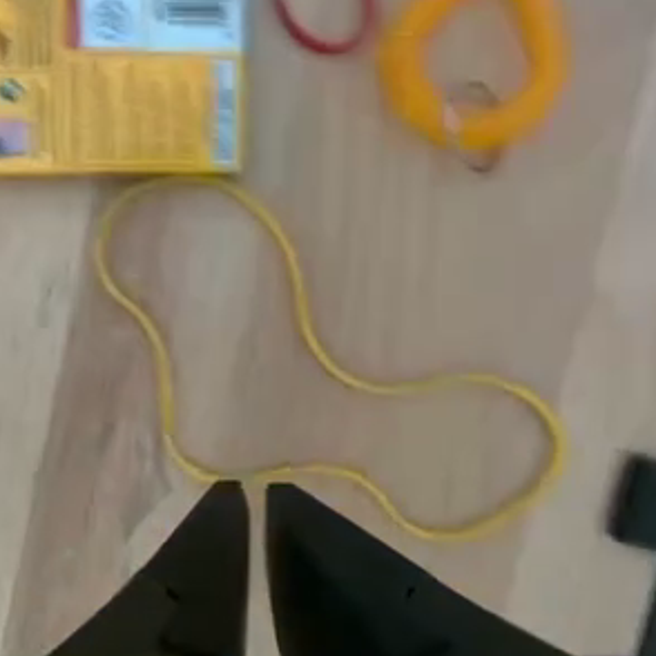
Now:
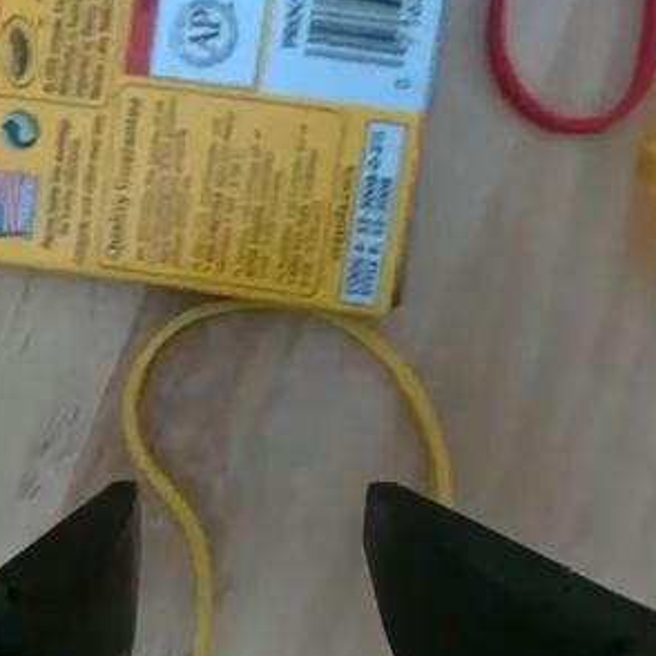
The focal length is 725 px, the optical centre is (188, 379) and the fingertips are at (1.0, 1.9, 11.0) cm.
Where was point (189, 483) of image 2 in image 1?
[143, 301]
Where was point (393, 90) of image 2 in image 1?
[224, 39]
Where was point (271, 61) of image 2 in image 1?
[150, 31]
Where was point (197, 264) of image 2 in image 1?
[126, 156]
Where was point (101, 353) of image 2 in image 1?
[74, 226]
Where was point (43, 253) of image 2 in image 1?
[34, 163]
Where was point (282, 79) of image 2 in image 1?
[158, 41]
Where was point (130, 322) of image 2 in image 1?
[88, 204]
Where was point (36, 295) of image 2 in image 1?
[28, 196]
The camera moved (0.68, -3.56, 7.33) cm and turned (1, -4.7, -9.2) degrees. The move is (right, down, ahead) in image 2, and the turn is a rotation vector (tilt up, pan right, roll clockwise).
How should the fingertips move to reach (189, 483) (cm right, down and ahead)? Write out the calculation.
Same point in image 1: (143, 301)
Lens distortion: small
With the camera's turn undone = (143, 301) rotated by (-1, 4.7, 9.2) degrees = (214, 312)
Disparity in y = 312 − 483 = -171 px
Pixels from centre = 312 − 379 = -67 px
Depth = (focal length × move down − pixels from centre × move ahead) ÷ disparity = (725 × (-3.56) − (-67) × 7.33) ÷ (-171) = (-2581 − (-491.11)) ÷ (-171) = -2089.89 ÷ (-171) = 12.2 cm
Right of the camera = (x − centre x) × depth ÷ focal length = (189 − 188) × 12.2 ÷ 725 = 0.0 cm
Down from the camera = (y − centre y) × depth ÷ focal length = (483 − 379) × 12.2 ÷ 725 = 1.8 cm
From the fingertips = (right, down, depth) − fingertips = (0.0, 1.8, 12.2) − (1.0, 1.9, 11.0) = (-1.0, -0.1, 1.2) cm
Would closing now pinch that exact spot? maybe
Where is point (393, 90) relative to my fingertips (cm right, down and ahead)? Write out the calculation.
Same point in image 1: (224, 39)
Lens distortion: small
With the camera's turn undone = (224, 39) rotated by (-1, 4.7, 9.2) degrees = (336, 66)
Disparity in x = 336 − 393 = -57 px
Pixels from centre = 336 − 188 = 148 px
Depth = (focal length × move right − pixels from centre × move ahead) ÷ disparity = (725 × 0.68 − 148 × 7.33) ÷ (-57) = (493 − 1084.84) ÷ (-57) = -591.84 ÷ (-57) = 10.4 cm
Right of the camera = (x − centre x) × depth ÷ focal length = (393 − 188) × 10.4 ÷ 725 = 2.9 cm
Down from the camera = (y − centre y) × depth ÷ focal length = (90 − 379) × 10.4 ÷ 725 = -4.1 cm
From the fingertips = (right, down, depth) − fingertips = (2.9, -4.1, 10.4) − (1.0, 1.9, 11.0) = (1.9, -6.0, -0.6) cm
Would closing now pinch that exact spot? no
